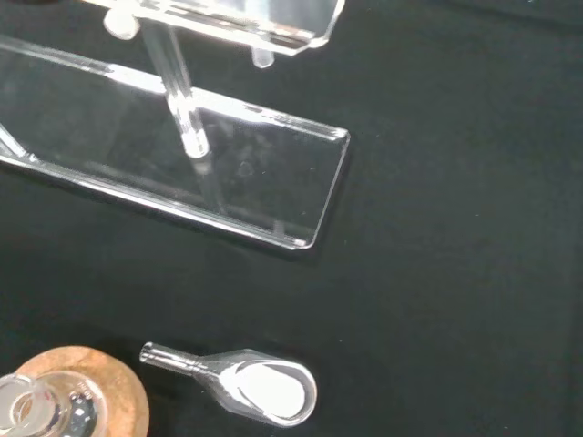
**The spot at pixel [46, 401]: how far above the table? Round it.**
8 cm

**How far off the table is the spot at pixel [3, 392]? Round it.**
9 cm

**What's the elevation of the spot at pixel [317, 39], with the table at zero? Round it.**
18 cm

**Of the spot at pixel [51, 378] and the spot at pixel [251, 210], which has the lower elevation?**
the spot at pixel [251, 210]

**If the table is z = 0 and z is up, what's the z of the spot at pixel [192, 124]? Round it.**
4 cm

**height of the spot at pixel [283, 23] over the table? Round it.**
18 cm

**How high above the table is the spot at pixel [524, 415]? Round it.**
0 cm

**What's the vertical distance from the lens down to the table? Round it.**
34 cm

